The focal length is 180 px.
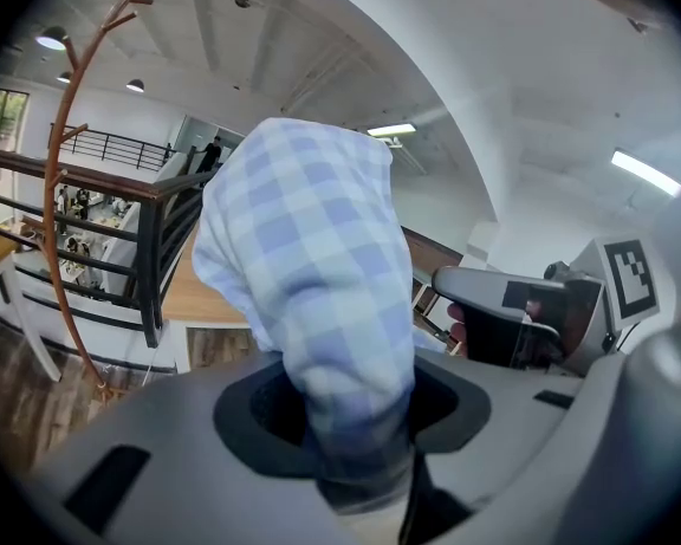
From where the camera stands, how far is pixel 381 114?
9.459ft

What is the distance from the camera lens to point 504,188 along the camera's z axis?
1803 millimetres

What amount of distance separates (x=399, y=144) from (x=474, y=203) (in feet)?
6.070

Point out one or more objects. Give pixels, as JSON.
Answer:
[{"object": "cloth", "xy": [310, 270]}]

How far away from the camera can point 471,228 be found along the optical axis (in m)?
2.781

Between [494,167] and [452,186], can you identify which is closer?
[494,167]

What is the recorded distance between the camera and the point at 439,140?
7.981 feet

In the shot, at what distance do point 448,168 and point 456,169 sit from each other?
0.641ft

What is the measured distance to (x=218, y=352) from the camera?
108.3 centimetres

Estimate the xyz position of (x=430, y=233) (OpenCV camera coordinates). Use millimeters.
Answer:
(1907, -815, 3433)

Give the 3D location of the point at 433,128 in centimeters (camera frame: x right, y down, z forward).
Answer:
(151.9, -239.2, 220.3)

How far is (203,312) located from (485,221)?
11.576 feet

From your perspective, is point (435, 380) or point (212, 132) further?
point (212, 132)

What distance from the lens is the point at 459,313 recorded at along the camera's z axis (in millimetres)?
138

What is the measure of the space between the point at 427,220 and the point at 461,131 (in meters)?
2.706

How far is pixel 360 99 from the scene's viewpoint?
2.699 metres

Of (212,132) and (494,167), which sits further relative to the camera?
(212,132)

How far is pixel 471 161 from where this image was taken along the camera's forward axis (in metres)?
1.283
